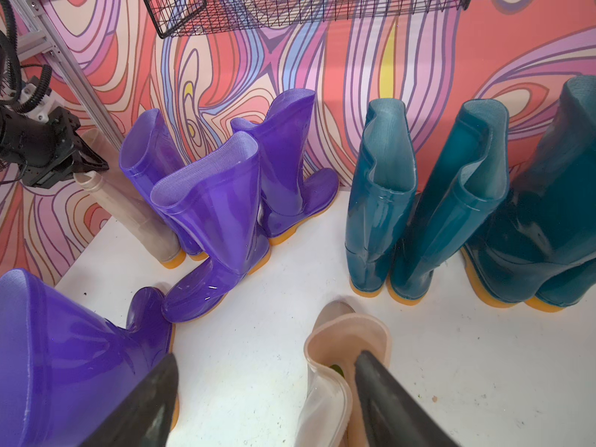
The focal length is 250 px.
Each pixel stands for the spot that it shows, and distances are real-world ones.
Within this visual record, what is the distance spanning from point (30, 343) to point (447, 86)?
665mm

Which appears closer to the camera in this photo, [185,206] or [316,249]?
[185,206]

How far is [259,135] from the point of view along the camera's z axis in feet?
1.168

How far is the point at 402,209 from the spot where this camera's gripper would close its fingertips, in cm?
22.8

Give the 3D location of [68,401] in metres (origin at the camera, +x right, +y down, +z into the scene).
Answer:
(-0.204, 0.148, 0.199)

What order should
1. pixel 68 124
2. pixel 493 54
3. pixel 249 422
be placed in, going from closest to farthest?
pixel 68 124, pixel 249 422, pixel 493 54

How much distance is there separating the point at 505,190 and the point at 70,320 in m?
0.439

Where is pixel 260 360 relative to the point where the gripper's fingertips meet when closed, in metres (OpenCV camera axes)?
(-0.054, 0.166, 0.324)

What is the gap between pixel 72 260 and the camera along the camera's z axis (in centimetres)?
63.4

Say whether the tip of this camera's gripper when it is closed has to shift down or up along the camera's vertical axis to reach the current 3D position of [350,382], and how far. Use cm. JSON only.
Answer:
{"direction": "down", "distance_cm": 5.4}

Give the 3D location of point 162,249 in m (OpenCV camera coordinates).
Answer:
(-0.290, 0.051, 0.504)

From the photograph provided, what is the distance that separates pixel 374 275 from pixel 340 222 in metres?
0.183

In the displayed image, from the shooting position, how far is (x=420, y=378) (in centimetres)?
39.8

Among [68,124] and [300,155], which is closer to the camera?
[68,124]

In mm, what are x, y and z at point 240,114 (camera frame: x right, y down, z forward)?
(-144, -249, 603)

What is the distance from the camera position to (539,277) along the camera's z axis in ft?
1.220

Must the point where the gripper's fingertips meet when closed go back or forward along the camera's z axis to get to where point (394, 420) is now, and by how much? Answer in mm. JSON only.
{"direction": "back", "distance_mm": 24}

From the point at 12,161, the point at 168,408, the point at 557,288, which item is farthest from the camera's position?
the point at 557,288

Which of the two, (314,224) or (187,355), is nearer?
(187,355)

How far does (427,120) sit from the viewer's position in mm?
536

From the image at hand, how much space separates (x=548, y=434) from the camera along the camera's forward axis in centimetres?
35.8

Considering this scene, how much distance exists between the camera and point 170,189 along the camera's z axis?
299 millimetres

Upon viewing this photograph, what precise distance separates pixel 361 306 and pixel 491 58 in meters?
0.440

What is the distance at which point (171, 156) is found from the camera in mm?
420

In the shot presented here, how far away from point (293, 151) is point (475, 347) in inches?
15.91

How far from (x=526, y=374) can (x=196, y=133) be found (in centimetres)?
79.1

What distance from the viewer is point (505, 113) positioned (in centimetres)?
30.7
